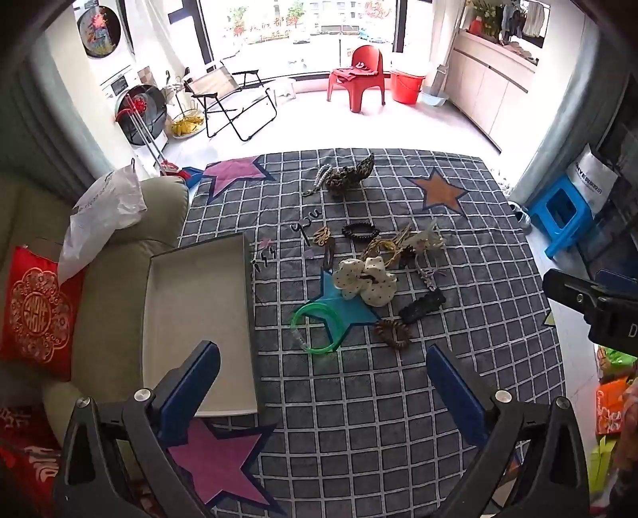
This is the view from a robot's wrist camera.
pixel <187, 385> depth value (metres) ... 0.078
direct distance pixel <355, 305>–pixel <355, 247> (metres) ... 0.108
pixel <168, 393> camera depth (metres) ... 0.068
